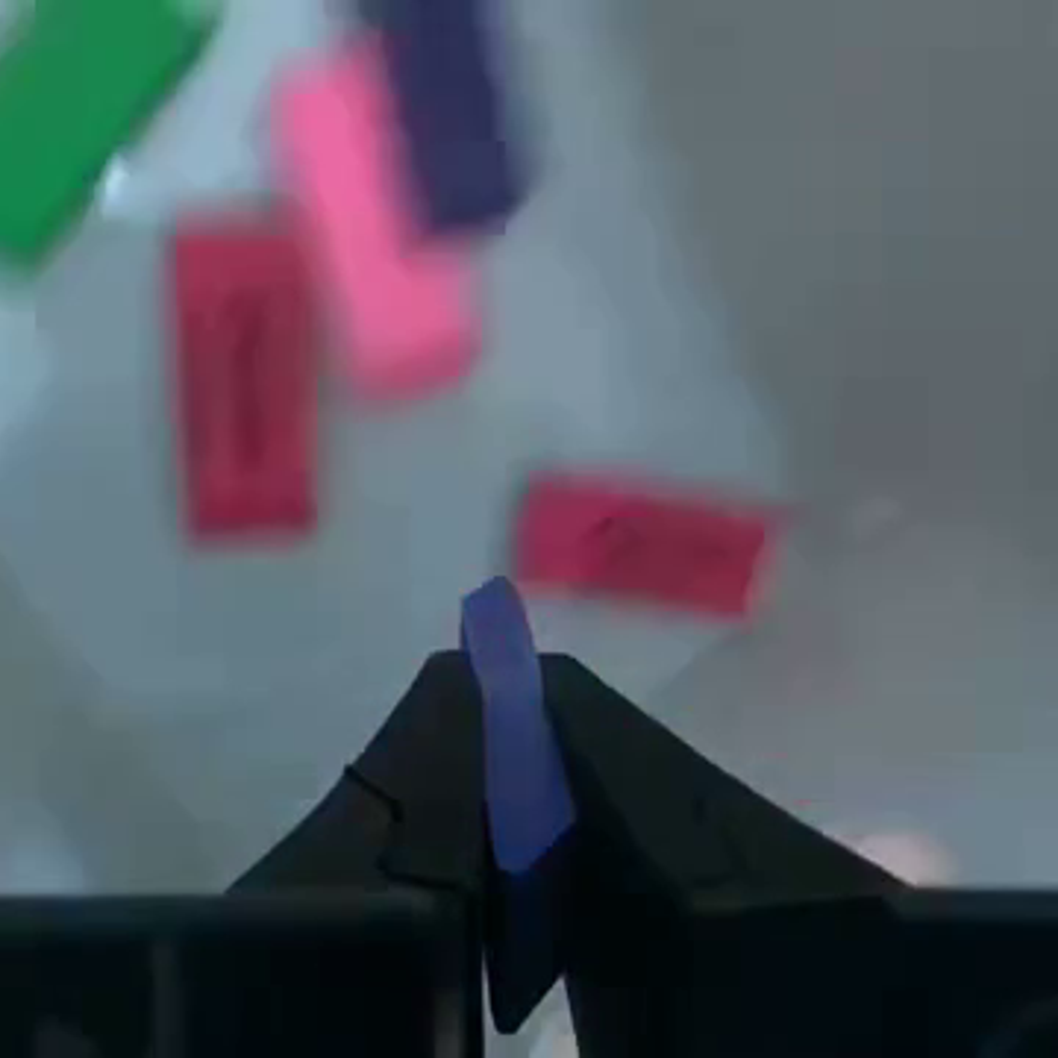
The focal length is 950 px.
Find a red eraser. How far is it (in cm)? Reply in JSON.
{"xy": [630, 542], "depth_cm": 17.1}
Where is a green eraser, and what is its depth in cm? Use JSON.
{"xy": [4, 174], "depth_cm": 13.2}
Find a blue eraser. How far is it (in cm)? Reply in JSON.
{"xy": [459, 136], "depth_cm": 15.0}
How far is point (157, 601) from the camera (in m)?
0.16
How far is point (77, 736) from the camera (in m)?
0.16
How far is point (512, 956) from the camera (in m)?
0.08
